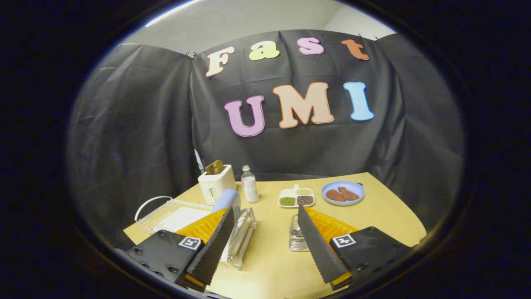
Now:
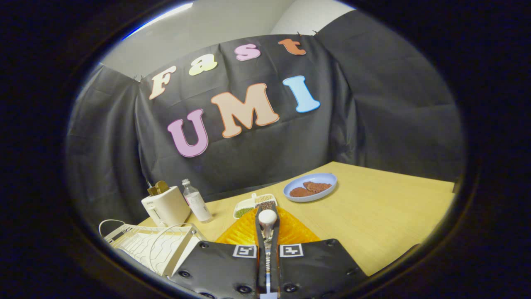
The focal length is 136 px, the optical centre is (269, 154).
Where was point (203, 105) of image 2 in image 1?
[264, 92]
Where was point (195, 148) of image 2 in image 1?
[249, 130]
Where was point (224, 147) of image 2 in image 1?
[277, 134]
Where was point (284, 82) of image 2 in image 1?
[345, 86]
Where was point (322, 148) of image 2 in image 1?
[363, 158]
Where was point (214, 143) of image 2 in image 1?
[269, 129]
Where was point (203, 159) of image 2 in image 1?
[256, 141]
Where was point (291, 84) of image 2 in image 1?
[350, 89]
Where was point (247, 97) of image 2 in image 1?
[307, 93]
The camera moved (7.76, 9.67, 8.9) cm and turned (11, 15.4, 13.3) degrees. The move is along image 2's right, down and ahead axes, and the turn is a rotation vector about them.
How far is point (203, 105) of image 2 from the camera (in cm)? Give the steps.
Match in image 1: (264, 92)
Lens distortion: too large to triangulate
Depth by eye ≈ 74.8 cm
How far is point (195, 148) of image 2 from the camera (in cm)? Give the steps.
Match in image 1: (249, 130)
Lens distortion: too large to triangulate
Depth by eye ≈ 76.7 cm
